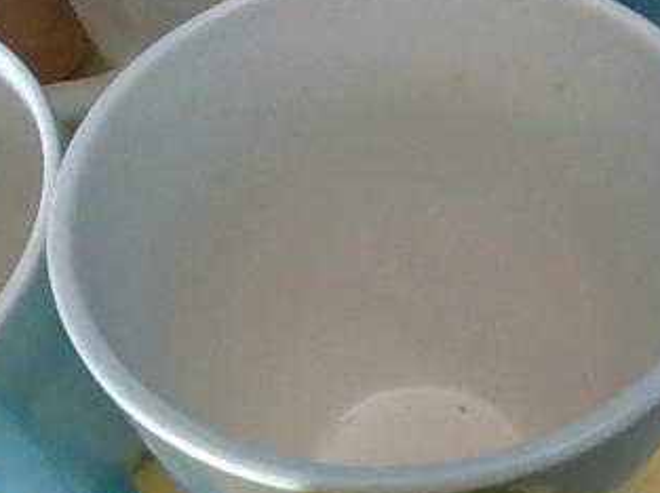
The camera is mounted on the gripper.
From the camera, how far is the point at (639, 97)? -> Around 107 mm
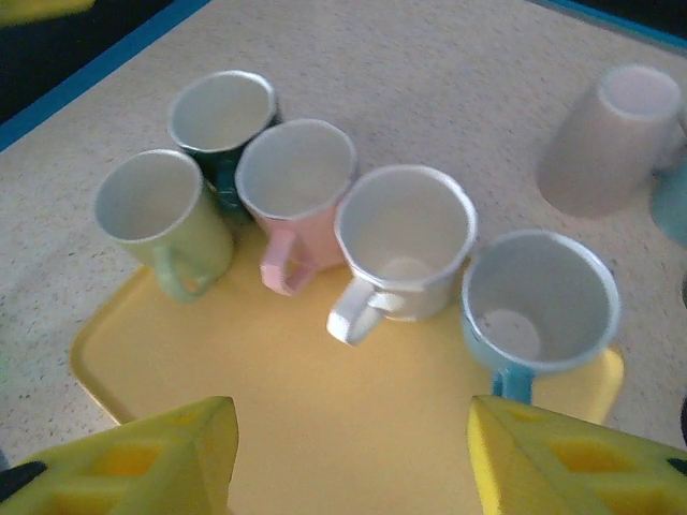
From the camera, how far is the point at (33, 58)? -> Around 528 mm
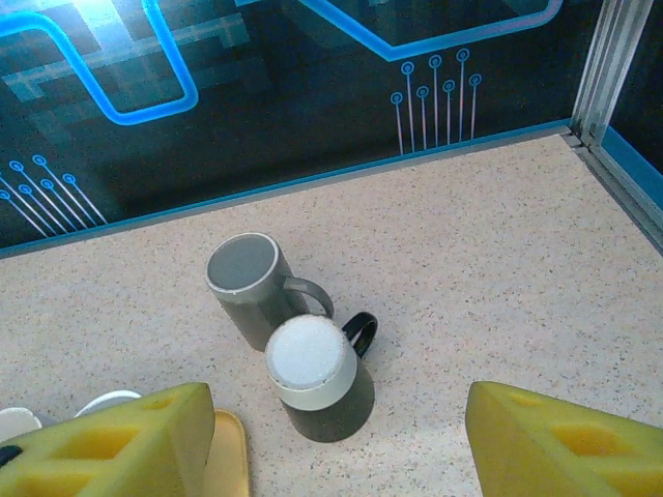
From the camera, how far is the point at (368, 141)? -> Around 617 mm
